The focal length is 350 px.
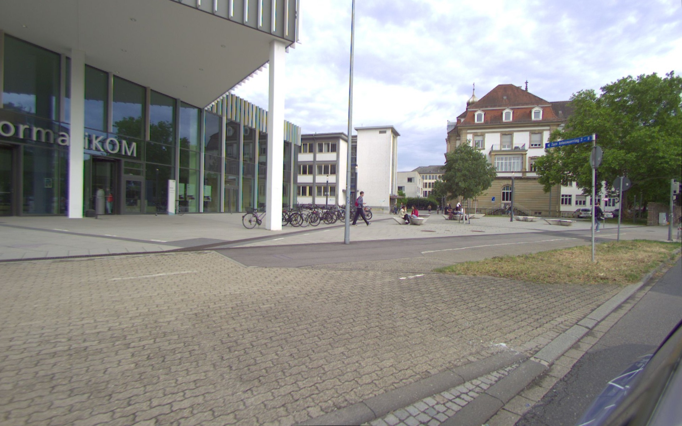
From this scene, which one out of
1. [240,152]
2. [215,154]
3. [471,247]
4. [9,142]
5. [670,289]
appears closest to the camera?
[670,289]

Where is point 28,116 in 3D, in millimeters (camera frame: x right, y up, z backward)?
(-14323, 4140, -16408)

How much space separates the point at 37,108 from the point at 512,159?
57967 mm

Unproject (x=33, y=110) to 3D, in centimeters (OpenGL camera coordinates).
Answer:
(-1520, 478, -1772)

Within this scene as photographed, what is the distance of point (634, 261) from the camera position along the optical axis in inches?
362

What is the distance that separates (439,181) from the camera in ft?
85.3

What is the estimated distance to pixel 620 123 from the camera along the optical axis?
132 ft

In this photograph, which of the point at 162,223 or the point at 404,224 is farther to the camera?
the point at 404,224

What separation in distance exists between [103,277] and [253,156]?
29.2 meters

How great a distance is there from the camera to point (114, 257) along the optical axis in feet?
24.5

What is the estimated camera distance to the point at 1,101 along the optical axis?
15.2 metres

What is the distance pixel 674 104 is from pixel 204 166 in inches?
1857

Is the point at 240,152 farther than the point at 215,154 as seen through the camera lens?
Yes

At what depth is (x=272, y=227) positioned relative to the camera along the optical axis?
15515 mm

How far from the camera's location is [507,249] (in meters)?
11.6

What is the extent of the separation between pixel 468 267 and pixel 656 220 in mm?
40396

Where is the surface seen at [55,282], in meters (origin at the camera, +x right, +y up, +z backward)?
(-4.29, -1.08, -5.38)

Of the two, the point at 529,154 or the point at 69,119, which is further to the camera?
the point at 529,154

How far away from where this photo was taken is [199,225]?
15970 mm

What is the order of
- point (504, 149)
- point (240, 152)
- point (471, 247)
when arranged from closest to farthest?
point (471, 247) → point (240, 152) → point (504, 149)

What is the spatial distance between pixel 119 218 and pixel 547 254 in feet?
61.5

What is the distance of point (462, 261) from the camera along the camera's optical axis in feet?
29.4

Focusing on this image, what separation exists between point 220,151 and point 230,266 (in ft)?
79.8
